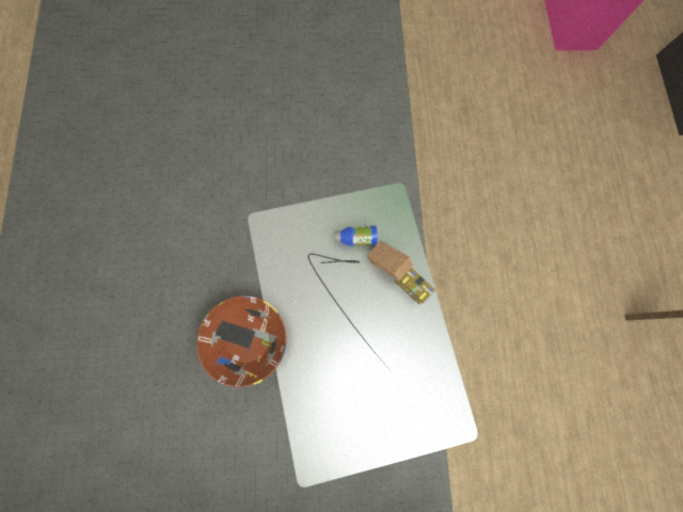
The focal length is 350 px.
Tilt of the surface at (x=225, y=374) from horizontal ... 53°
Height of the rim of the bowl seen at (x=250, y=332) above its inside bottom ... 2.2 inches
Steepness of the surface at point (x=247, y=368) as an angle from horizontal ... 46°
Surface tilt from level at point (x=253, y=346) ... 0°
